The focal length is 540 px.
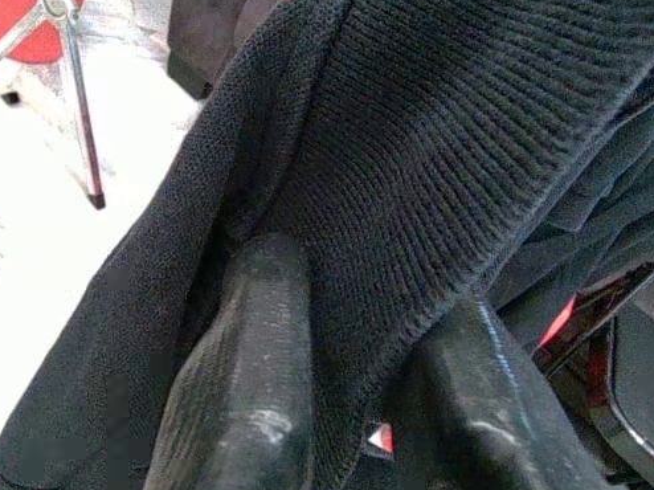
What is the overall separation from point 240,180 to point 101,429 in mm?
70

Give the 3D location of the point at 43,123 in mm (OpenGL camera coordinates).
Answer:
(-580, 248, -1058)

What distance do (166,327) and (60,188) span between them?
100.8 cm

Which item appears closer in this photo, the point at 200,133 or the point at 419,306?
the point at 419,306

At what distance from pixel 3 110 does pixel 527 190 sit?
1199mm

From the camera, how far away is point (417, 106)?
80 millimetres

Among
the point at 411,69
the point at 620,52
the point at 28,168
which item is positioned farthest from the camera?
the point at 28,168

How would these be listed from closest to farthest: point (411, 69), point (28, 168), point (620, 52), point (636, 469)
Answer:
1. point (620, 52)
2. point (411, 69)
3. point (636, 469)
4. point (28, 168)

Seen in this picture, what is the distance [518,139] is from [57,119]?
1199 millimetres

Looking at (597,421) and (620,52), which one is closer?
(620,52)

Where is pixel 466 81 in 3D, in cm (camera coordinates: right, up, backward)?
(1.9, 2.3, -7.4)

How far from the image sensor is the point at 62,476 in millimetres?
142

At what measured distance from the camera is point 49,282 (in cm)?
87.2

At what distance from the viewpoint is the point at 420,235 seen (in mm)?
72

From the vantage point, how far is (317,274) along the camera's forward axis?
3.48 inches

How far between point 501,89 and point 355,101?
27mm

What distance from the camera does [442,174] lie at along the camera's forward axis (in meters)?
0.072

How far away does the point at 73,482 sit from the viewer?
14.2 cm

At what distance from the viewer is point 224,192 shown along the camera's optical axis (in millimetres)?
106

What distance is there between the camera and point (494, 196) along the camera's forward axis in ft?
0.215

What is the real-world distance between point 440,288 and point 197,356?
30 millimetres

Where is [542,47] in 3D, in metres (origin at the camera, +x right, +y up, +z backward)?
(0.027, 0.024, -0.066)

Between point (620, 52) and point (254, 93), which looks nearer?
point (620, 52)
